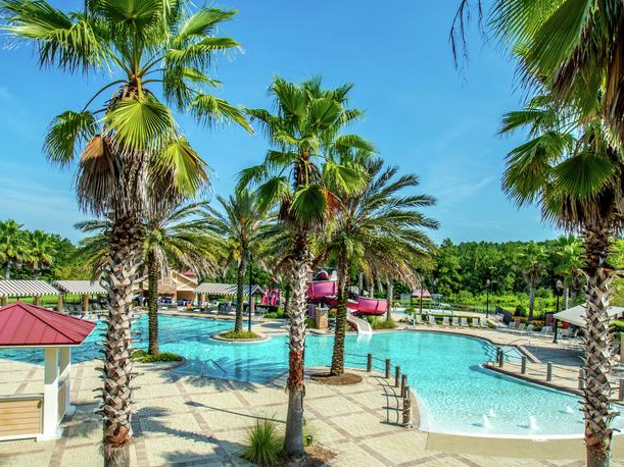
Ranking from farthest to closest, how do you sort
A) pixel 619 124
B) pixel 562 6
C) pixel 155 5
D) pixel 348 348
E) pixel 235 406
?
pixel 348 348
pixel 235 406
pixel 155 5
pixel 619 124
pixel 562 6

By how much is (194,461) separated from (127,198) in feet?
18.5

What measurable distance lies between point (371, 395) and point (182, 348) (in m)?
13.9

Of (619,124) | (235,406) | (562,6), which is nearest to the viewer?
(562,6)

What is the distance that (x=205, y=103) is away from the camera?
7.68 m

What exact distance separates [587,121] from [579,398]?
14674mm

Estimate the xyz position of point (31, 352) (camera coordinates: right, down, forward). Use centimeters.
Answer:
(-1537, 651, 2319)

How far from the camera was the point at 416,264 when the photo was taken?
1681cm

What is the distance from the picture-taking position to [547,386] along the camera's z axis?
1629 centimetres

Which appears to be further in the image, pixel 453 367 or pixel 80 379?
pixel 453 367

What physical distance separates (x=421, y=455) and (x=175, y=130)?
8.43 m

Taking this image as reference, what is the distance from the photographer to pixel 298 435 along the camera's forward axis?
29.7 feet

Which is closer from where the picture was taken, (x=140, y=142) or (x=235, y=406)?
(x=140, y=142)

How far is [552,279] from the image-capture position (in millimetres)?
46452

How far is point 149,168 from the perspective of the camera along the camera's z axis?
705cm

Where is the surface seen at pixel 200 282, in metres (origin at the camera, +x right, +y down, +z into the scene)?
(-12.84, 5.71, 49.18)

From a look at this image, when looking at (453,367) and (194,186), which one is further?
(453,367)

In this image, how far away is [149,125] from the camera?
6.44m

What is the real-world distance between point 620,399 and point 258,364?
13732mm

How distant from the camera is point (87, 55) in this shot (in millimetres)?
6431

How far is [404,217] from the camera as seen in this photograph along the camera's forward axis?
1594 cm

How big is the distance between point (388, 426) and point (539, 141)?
804 centimetres

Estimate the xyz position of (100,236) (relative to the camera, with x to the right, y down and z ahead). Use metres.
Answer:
(-10.59, 0.13, 21.29)
